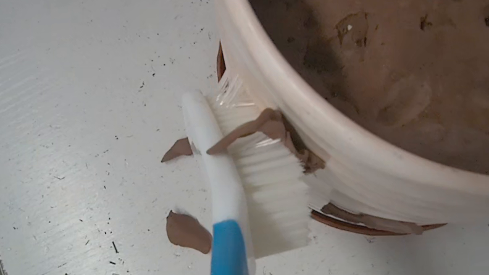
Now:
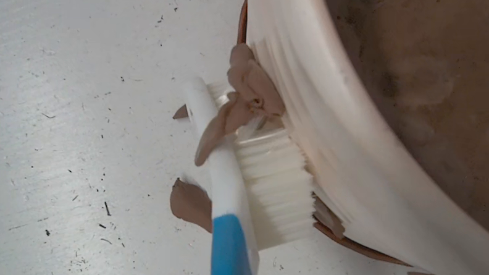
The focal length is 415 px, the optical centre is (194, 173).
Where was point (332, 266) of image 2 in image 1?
[315, 267]
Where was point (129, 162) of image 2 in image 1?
[129, 205]
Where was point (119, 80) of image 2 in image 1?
[113, 139]
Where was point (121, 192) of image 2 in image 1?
[125, 231]
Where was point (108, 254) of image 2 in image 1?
out of view
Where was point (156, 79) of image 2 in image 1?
[143, 133]
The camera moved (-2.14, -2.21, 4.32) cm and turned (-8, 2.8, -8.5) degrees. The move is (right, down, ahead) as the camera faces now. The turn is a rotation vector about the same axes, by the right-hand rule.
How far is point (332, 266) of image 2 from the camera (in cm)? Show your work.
Same point in image 1: (315, 267)
Lens distortion: small, but non-square pixels can throw off triangulation
Depth ≈ 25.1 cm
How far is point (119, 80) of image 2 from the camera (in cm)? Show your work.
Same point in image 1: (113, 139)
Lens distortion: small, but non-square pixels can throw off triangulation
Depth ≈ 25.4 cm
